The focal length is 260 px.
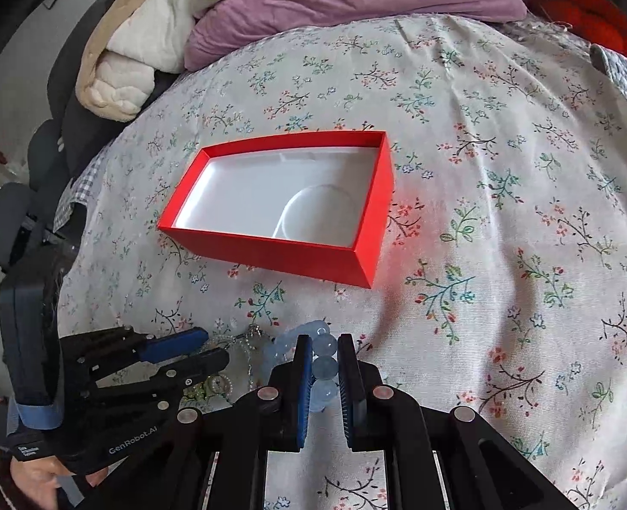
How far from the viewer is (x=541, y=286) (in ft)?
0.403

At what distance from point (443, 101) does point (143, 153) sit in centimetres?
49.3

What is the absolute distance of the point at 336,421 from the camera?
138 millimetres

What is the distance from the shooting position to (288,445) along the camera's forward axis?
0.059 metres

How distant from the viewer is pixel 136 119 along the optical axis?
523mm

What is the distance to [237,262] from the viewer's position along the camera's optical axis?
22.1 centimetres

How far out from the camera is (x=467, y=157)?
185mm

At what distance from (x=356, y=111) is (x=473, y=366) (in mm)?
254

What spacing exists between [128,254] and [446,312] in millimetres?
365

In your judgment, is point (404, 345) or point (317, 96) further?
point (317, 96)

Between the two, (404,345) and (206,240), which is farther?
(206,240)

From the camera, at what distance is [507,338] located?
124 mm

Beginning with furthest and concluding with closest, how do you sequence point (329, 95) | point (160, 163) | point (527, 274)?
point (160, 163) → point (329, 95) → point (527, 274)

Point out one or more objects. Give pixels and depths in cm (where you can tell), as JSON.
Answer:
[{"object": "pale blue bead bracelet", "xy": [325, 366]}, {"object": "purple pillow", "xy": [346, 13]}, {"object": "floral bedspread", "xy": [497, 188], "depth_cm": 16.8}, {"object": "cream quilt", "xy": [123, 59]}]

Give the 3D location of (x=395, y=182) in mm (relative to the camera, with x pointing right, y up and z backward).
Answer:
(66, 60, -204)

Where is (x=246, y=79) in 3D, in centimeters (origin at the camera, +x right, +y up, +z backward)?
(-10.3, 26.5, -32.6)

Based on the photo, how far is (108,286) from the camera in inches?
11.42

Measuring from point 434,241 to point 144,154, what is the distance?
0.496m
